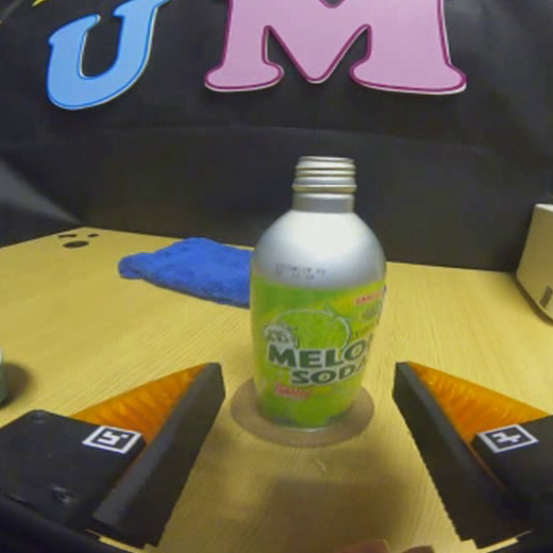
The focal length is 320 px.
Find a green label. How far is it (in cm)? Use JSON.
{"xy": [314, 324], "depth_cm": 13.9}
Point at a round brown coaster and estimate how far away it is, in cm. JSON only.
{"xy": [304, 438], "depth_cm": 16.7}
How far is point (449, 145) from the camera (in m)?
0.374
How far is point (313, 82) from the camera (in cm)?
36.3
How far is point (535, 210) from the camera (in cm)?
37.5
